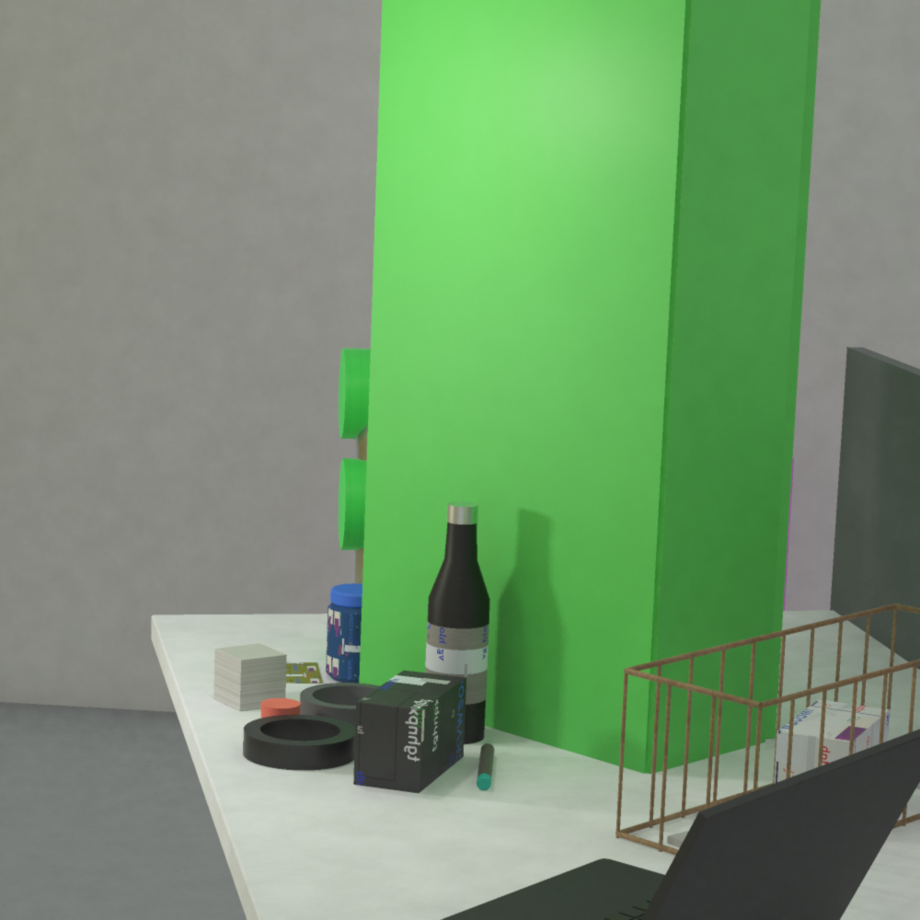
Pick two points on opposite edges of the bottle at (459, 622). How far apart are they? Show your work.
Real span ≈ 5.9 cm
Edges: (427, 621), (488, 623)
Span in the image = √((488 − 427)² + (623 − 621)²) = 61 px
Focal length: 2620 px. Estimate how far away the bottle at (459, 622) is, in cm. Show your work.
Depth = focal length × real span / span in the image = 2620 × 5.9 / 61 = 253.4 cm
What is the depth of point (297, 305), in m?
5.861
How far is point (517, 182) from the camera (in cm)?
250.0
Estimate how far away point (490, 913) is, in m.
2.026
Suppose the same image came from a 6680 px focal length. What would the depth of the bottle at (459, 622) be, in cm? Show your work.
Depth = focal length × real span / span in the image = 6680 × 5.9 / 61 = 646.1 cm
